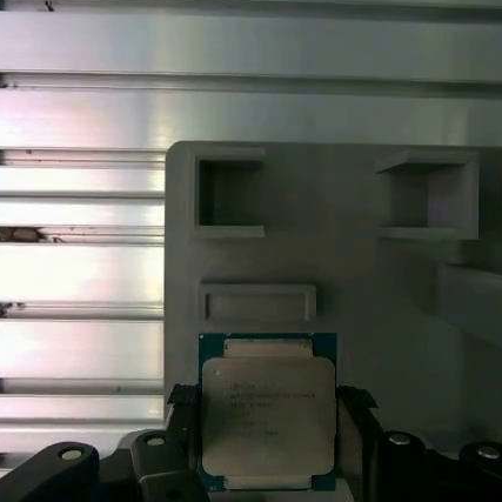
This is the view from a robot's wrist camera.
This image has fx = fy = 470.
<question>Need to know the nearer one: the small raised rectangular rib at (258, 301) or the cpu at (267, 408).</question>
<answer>the cpu</answer>
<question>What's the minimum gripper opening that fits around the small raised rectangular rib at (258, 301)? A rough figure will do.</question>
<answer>2 cm</answer>
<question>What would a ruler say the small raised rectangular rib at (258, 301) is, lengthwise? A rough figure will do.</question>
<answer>6 cm</answer>
